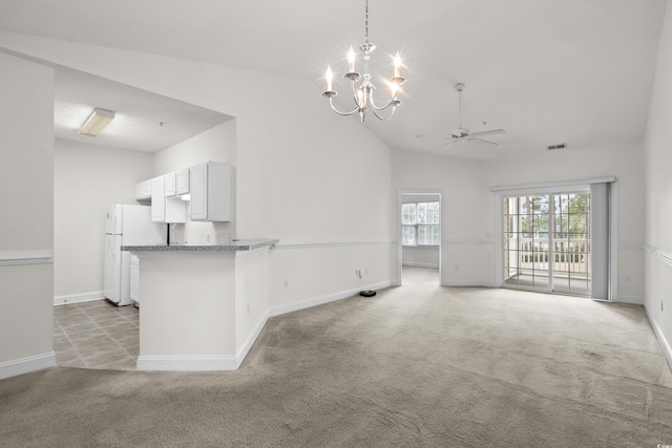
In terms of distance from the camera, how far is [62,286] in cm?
583

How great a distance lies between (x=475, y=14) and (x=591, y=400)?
11.0ft

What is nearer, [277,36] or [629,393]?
[629,393]

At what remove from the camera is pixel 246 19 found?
11.0 feet

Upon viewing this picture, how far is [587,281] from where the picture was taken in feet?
20.8

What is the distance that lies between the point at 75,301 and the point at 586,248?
895 centimetres

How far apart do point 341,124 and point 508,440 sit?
4974mm

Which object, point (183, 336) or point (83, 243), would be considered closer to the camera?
point (183, 336)

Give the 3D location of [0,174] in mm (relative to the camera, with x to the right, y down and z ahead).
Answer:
(-2791, -411, 2910)

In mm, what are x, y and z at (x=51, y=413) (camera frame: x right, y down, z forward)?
(-1887, 1263, 2324)

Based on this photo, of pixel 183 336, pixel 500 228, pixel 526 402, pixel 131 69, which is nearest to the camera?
pixel 526 402

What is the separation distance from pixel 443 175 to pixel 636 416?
18.4ft

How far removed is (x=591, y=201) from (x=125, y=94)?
7153 mm

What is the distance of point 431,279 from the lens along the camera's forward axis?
8.20 meters

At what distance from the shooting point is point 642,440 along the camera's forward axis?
2.01 metres

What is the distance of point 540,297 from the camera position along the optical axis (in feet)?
20.1

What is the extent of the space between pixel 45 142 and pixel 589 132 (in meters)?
7.04

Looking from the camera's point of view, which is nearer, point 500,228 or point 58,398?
point 58,398

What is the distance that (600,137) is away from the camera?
5641 mm

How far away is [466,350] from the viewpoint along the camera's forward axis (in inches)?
136

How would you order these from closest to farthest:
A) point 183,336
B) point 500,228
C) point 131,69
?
point 183,336 → point 131,69 → point 500,228

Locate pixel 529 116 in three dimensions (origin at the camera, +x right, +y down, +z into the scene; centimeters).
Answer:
(289, -160, 522)

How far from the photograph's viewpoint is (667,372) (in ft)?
9.62
